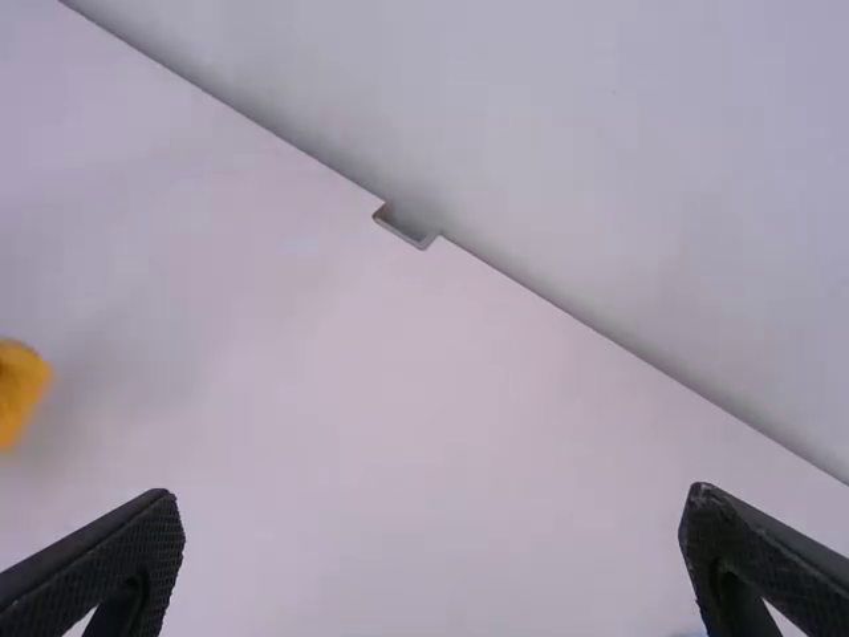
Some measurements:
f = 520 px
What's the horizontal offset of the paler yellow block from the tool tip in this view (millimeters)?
left: 216
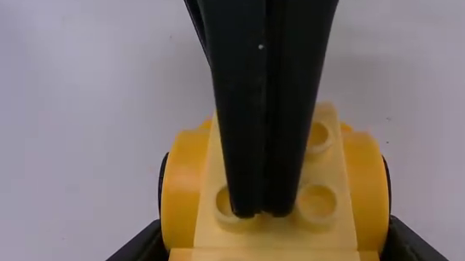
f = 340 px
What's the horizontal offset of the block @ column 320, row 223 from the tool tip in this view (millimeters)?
right: 8
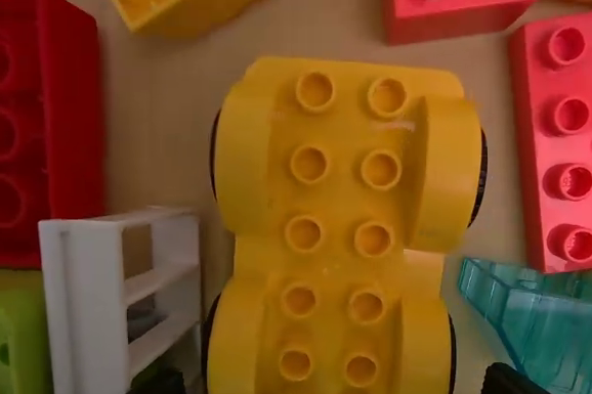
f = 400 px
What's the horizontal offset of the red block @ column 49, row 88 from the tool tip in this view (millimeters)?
left: 68
